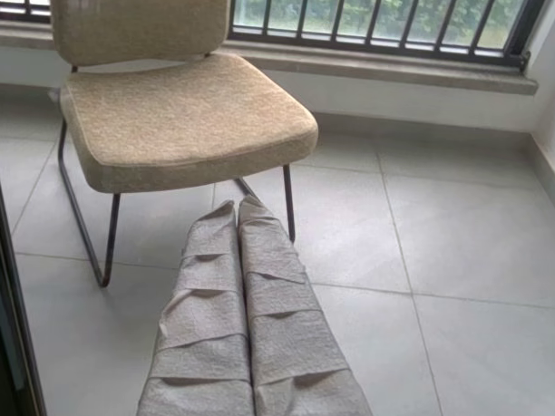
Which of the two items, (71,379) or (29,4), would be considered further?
(29,4)

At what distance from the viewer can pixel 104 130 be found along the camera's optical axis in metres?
1.38

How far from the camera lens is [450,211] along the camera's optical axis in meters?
1.99

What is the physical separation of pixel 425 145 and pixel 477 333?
0.88 meters

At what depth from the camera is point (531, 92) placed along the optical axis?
221.9 cm

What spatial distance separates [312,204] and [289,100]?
42.2cm

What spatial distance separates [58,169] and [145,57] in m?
0.48

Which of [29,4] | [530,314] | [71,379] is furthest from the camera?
[29,4]

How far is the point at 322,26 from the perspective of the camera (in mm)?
2155

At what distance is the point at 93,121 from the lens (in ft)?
4.60

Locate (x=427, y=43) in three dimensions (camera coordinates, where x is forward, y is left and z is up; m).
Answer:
(2.220, -0.519, 0.582)

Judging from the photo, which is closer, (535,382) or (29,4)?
(535,382)

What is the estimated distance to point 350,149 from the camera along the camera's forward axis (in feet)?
7.21

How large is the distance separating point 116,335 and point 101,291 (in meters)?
0.16

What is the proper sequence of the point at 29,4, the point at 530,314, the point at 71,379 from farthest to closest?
the point at 29,4 → the point at 530,314 → the point at 71,379

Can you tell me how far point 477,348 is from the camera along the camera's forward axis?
155.9 centimetres

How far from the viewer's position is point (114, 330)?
4.628 ft

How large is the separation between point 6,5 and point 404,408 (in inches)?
72.81

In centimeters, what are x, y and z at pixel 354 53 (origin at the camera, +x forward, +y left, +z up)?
(216.7, -25.6, 54.3)

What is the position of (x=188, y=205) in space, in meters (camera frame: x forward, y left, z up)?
(1.805, 0.287, 0.004)

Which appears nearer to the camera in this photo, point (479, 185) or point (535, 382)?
point (535, 382)

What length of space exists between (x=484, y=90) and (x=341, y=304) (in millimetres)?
1064

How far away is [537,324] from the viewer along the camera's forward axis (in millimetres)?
1656
